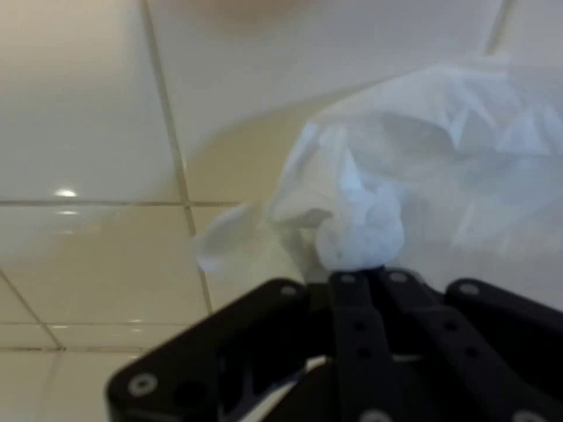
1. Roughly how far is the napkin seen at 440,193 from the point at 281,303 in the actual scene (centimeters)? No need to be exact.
8 cm
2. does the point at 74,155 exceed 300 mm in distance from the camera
no
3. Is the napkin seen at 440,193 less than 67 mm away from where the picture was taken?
no
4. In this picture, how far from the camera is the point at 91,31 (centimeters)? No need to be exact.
14 cm
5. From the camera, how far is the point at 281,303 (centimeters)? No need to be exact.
11 cm
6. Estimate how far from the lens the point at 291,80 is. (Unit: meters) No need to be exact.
0.15 m
